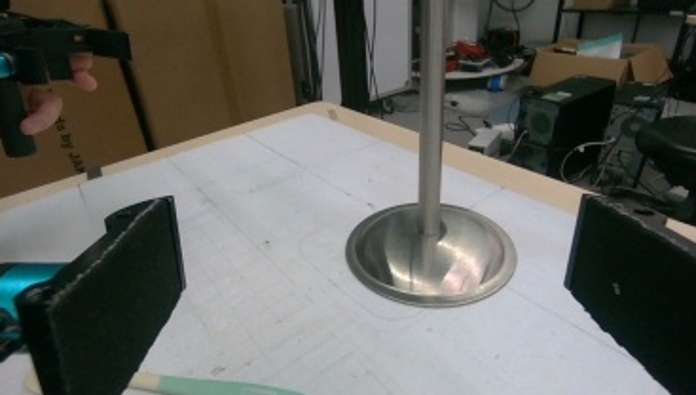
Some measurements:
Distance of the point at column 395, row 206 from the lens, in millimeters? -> Maybe 439 millimeters.
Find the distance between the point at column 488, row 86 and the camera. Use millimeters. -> It's roughly 2957 millimeters from the lens.
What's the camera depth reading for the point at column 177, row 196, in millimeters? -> That's 499 millimeters.
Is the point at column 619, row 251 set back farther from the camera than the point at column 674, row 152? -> No
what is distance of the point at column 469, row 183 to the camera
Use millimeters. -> It's roughly 478 millimeters from the lens.
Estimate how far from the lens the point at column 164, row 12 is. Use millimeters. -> Roughly 1690 millimeters.
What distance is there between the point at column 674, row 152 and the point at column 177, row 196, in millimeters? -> 1071 millimeters
